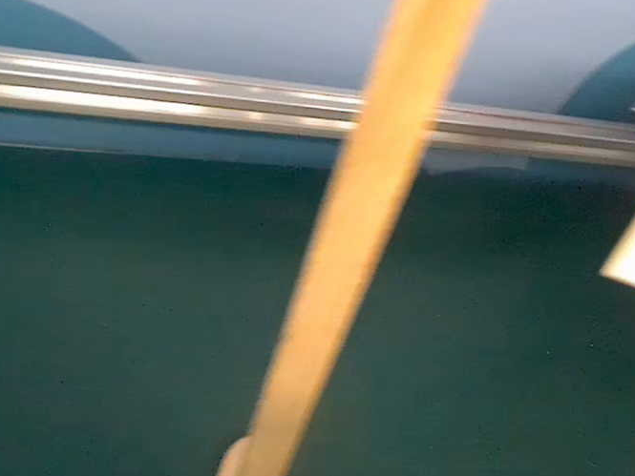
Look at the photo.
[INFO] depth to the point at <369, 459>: 16.4 inches
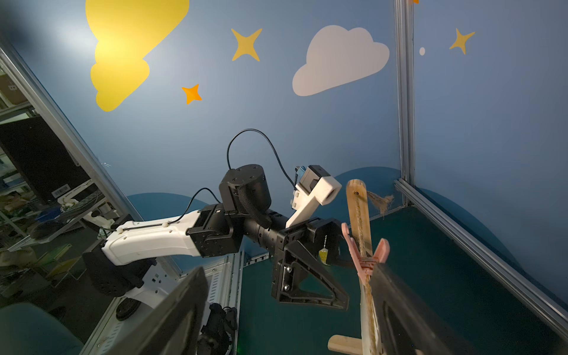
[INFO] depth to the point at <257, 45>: 22.4 inches
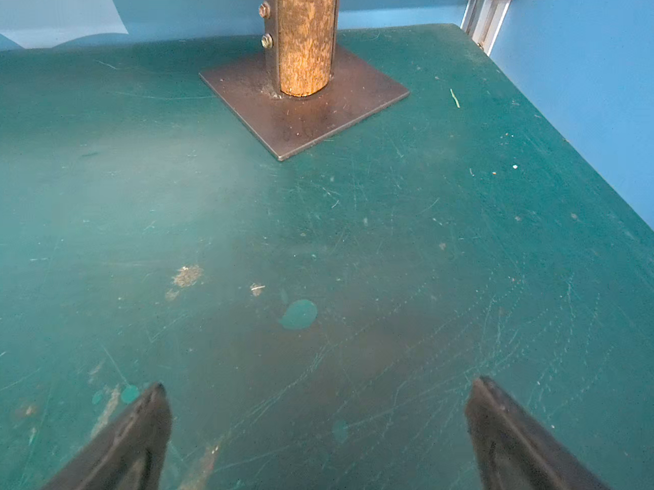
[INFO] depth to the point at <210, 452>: 6.3 inches
